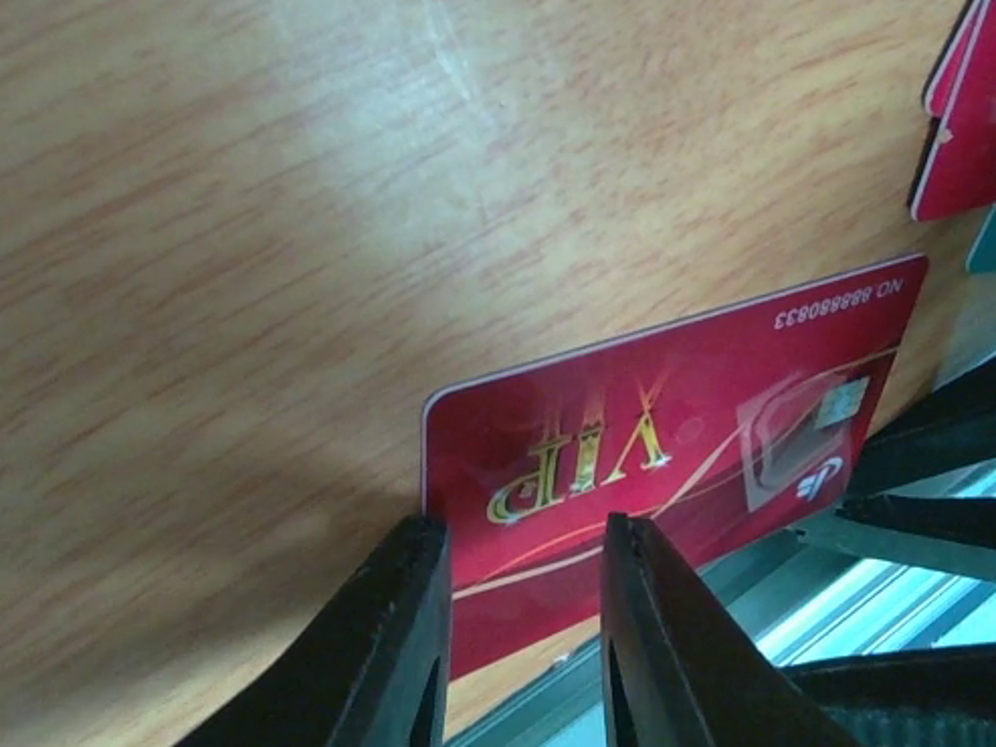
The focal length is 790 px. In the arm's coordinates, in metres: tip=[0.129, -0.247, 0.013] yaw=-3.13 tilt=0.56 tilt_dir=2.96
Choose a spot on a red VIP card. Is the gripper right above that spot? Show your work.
Red VIP card: pixel (718, 424)
Where the gripper would land: (497, 519)
Offset right in the picture ≈ 0.036 m
Offset up in the picture ≈ 0.001 m
Picture right, in the arm's axes = (cos(yaw), sin(yaw)) = (cos(-3.13), sin(-3.13)) = (-1.000, -0.012)
Picture up, in the arm's axes = (-sin(yaw), cos(yaw)) = (0.012, -1.000)
Move = offset right * picture right + offset up * picture up = 0.036 * (-1.000, -0.012) + 0.001 * (0.012, -1.000) = (-0.036, -0.001) m
New position = tip + move = (0.129, -0.247) + (-0.036, -0.001) = (0.093, -0.248) m
Distance to move = sqrt((-0.036)^2 + (-0.001)^2) = 0.036 m
Lined up (within 0.02 m)? 0.036 >= 0.02, so no
